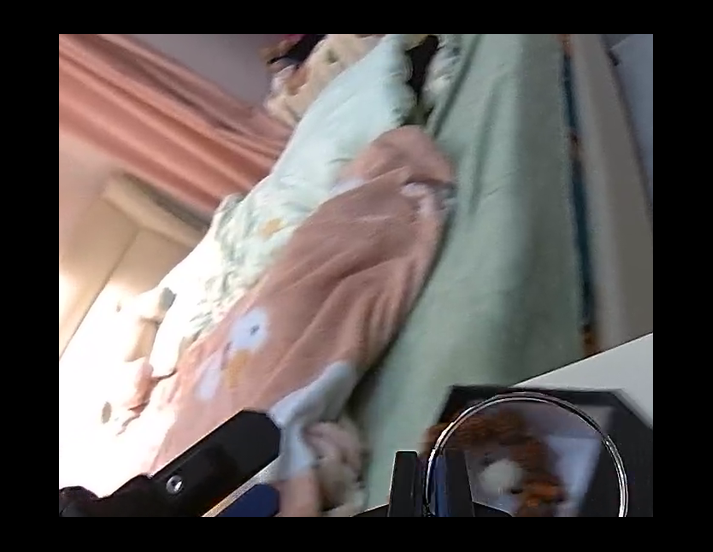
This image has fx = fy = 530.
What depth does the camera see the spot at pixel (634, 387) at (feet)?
0.8
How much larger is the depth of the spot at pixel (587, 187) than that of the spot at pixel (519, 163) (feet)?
0.4
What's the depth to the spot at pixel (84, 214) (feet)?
7.5
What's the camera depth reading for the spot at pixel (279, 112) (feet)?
6.5
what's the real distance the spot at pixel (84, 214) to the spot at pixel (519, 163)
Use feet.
7.6
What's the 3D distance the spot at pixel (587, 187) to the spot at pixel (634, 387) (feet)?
1.6
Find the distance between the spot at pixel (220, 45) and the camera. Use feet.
7.0
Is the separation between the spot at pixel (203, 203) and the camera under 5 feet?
No
